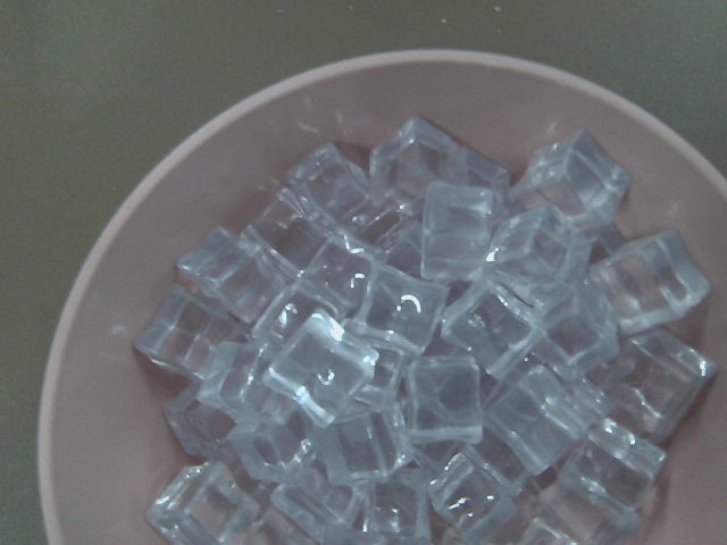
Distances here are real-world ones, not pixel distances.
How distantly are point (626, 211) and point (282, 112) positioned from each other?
10.8 cm

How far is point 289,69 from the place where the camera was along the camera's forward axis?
0.24 metres

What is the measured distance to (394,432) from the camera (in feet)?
0.56

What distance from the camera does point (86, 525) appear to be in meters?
0.14

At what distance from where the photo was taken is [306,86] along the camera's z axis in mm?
142

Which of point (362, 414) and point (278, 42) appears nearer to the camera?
point (362, 414)

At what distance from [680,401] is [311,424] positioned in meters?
0.12

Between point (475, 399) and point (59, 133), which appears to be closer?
point (475, 399)

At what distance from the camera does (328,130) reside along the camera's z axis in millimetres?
163

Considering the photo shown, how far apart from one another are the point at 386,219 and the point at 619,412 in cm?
9.6

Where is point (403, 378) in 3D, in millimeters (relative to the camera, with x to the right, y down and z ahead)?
(13, 33, 169)

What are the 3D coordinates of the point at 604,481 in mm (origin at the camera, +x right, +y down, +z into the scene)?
(77, 66, 168)

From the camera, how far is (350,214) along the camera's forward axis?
0.17m

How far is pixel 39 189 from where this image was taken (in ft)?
0.78

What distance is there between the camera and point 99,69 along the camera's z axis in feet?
0.79

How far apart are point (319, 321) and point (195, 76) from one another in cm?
14.2

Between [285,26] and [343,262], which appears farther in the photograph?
[285,26]

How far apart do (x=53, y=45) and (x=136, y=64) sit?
40 millimetres

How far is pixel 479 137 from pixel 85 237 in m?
0.18

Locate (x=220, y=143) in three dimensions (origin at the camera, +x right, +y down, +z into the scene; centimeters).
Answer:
(-3.9, -3.6, 14.4)

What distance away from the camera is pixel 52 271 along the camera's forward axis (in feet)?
0.77
